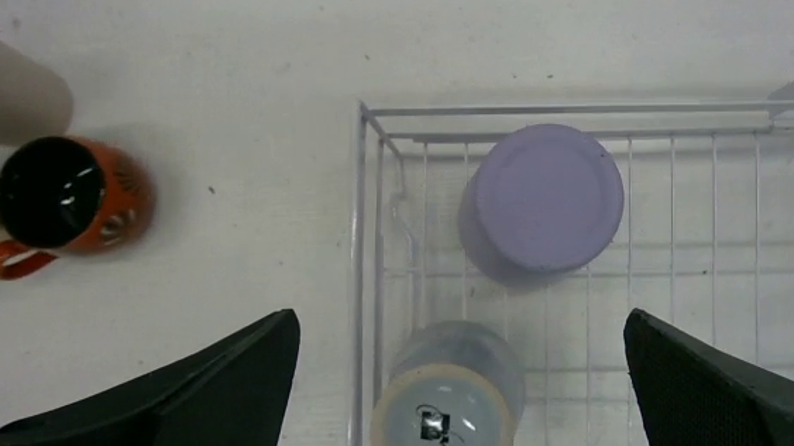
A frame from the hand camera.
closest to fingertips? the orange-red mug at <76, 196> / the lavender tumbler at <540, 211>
The lavender tumbler
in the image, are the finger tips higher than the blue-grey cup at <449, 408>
Yes
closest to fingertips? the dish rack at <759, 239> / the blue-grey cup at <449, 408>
The blue-grey cup
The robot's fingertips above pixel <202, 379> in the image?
Yes
